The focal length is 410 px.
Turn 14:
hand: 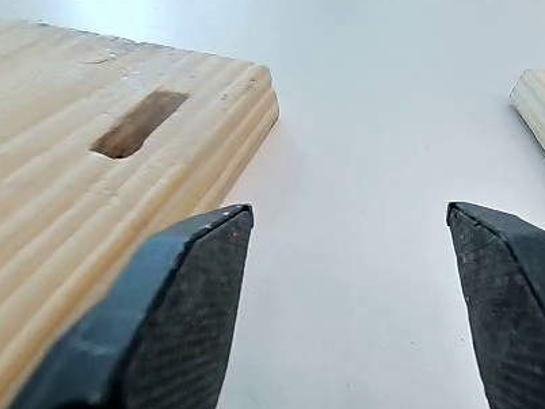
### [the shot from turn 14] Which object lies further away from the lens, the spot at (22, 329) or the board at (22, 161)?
The board at (22, 161)

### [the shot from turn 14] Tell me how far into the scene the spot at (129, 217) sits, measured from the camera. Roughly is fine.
13 centimetres

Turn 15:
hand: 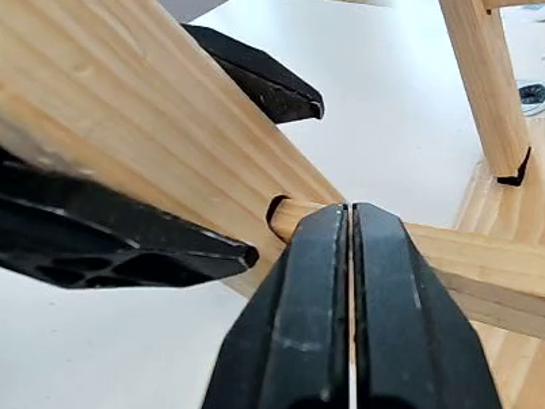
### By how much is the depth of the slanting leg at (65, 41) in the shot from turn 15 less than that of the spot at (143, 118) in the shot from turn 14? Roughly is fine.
8 centimetres

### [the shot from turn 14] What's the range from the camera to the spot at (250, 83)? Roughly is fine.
18 centimetres

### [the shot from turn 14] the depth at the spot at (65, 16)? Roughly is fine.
29 centimetres

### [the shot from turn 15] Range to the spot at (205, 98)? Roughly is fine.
11 centimetres

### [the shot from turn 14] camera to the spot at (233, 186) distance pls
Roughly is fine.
17 centimetres

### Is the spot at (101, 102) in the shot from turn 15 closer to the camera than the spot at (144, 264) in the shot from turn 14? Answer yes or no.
No

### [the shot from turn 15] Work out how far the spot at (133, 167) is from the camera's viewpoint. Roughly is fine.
10 centimetres

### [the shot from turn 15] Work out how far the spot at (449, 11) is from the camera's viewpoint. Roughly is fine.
18 centimetres

